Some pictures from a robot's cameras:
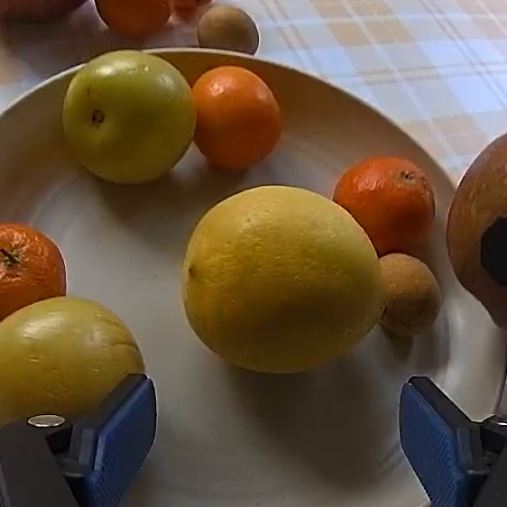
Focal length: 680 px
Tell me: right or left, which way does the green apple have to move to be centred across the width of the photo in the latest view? Right.
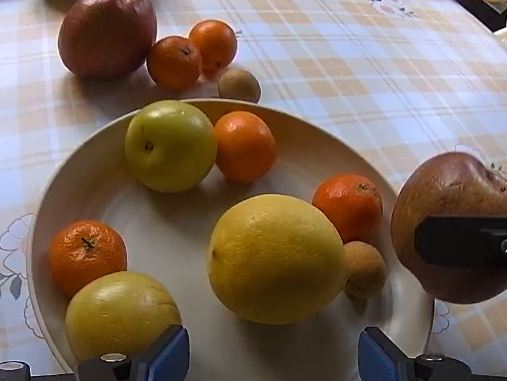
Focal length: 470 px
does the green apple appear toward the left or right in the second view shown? Left.
